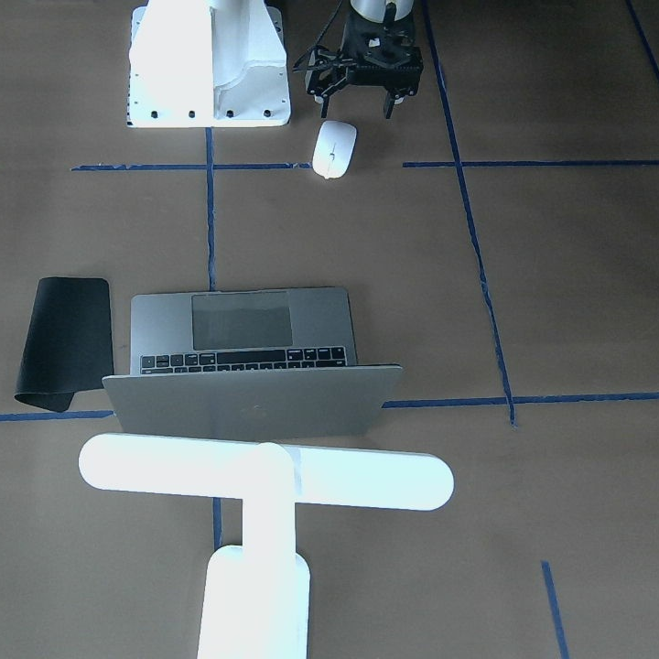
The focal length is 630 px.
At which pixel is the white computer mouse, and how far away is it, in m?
(336, 141), 1.001 m
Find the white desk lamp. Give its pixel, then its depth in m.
(256, 597), 0.421 m
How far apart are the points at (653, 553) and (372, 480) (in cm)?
54.1
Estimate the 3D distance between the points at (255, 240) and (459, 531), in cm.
48.8
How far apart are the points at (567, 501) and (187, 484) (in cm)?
57.7
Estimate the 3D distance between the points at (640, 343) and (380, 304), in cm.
37.5
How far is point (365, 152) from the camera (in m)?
1.016
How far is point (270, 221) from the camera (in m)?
0.960
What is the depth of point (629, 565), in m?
0.780
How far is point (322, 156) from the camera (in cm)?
99.2
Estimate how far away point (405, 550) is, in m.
0.774
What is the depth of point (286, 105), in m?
1.039
